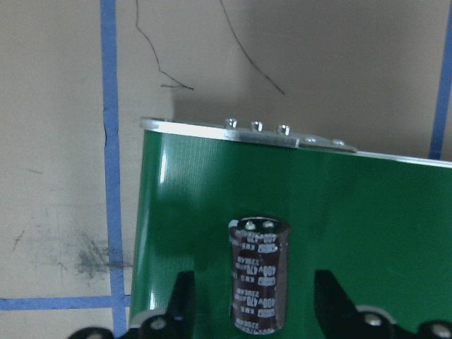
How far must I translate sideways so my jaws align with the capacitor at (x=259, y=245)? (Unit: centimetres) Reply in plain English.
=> Maybe 0.3 cm to the right.
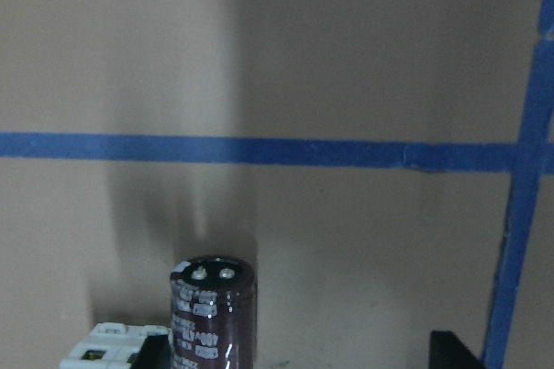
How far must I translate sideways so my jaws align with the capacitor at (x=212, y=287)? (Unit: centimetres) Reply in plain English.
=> Maybe 3.1 cm to the left.
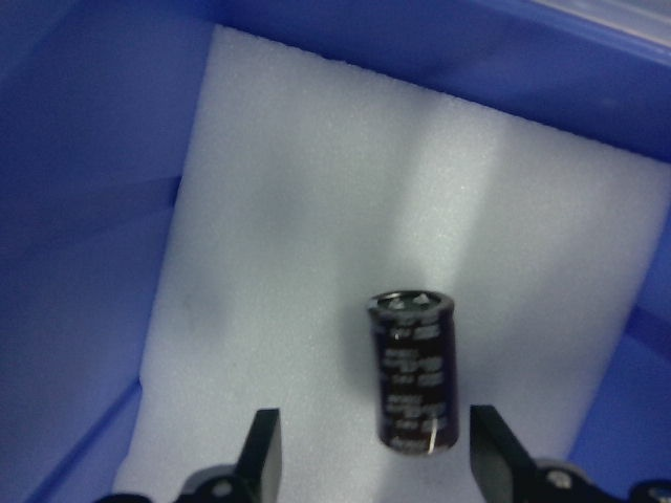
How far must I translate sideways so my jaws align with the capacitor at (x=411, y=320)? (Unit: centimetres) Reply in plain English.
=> Maybe 1.3 cm to the right.
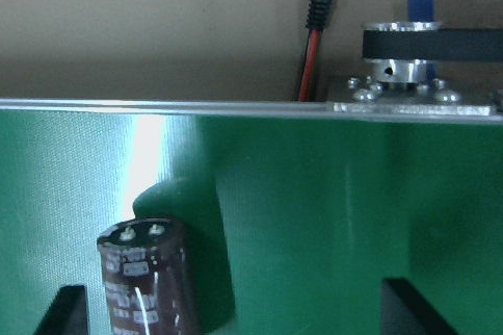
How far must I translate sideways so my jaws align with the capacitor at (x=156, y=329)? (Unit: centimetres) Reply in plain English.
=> Maybe 2.5 cm to the left.
